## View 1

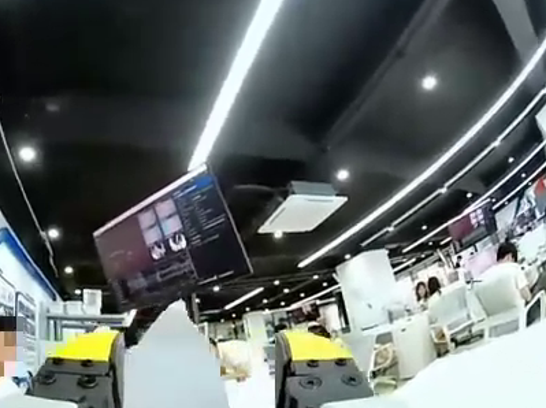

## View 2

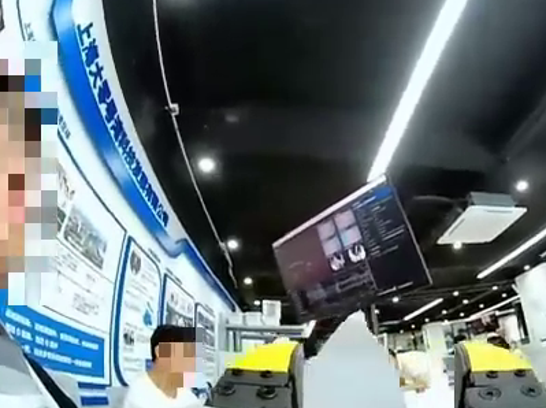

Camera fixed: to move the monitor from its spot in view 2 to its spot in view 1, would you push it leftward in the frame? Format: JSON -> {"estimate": "yes"}
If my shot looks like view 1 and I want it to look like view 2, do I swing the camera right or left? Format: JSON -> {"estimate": "left"}
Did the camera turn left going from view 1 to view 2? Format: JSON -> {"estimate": "yes"}
